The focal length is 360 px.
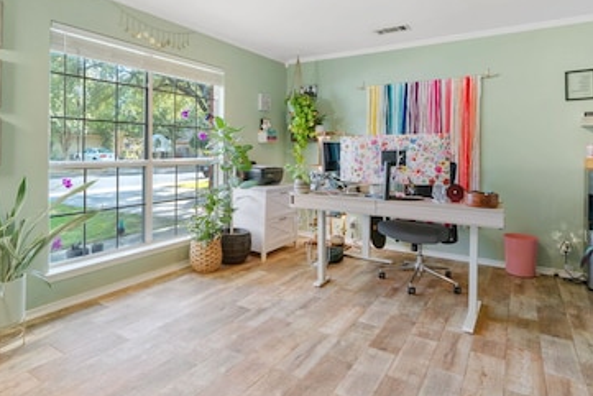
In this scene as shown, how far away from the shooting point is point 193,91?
12.2 ft

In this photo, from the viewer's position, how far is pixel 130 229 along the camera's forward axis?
330 centimetres

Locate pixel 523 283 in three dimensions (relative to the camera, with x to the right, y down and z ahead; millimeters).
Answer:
(2041, 715, 3469)

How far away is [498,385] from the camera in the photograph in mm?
2034

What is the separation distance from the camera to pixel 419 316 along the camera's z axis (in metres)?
2.77

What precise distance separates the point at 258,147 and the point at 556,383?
349cm

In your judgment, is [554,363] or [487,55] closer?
[554,363]

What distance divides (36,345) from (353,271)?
256cm

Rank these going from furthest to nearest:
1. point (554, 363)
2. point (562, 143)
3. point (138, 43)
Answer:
1. point (562, 143)
2. point (138, 43)
3. point (554, 363)

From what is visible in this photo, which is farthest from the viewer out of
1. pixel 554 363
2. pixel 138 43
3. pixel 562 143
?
pixel 562 143

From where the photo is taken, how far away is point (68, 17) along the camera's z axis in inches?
97.1

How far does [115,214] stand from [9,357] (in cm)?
128

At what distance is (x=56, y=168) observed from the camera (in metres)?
2.66

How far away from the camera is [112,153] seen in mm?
3048

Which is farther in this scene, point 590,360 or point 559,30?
point 559,30

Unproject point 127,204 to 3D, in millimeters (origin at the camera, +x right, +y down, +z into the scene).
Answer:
(-1556, 19, 3239)

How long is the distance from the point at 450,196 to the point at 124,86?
2.91 meters

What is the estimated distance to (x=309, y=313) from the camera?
2.78m

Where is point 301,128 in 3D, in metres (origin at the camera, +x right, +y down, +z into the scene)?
(0.05, -0.96, 4.58)

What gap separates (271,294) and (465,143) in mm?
2597

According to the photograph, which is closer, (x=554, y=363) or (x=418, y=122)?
(x=554, y=363)

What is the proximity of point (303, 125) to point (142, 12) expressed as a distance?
2.30 meters

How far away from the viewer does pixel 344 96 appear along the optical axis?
14.8 ft
